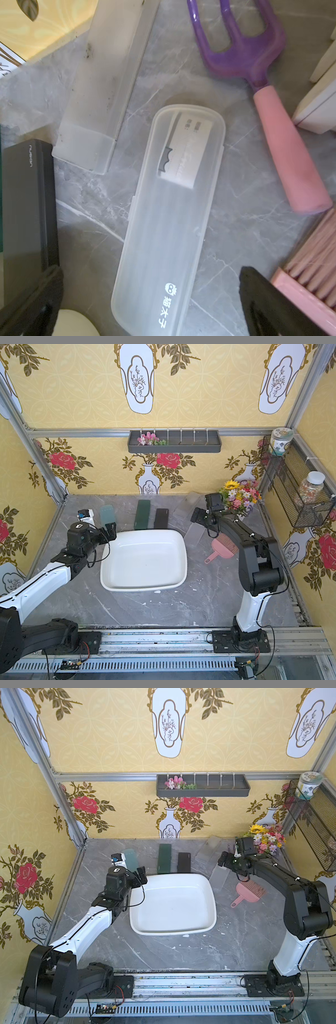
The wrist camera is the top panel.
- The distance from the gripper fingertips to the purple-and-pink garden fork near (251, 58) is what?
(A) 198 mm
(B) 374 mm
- A
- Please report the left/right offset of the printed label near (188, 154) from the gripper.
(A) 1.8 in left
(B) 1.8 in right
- B
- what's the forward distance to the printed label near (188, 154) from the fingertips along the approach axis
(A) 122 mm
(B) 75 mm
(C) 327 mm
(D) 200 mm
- A
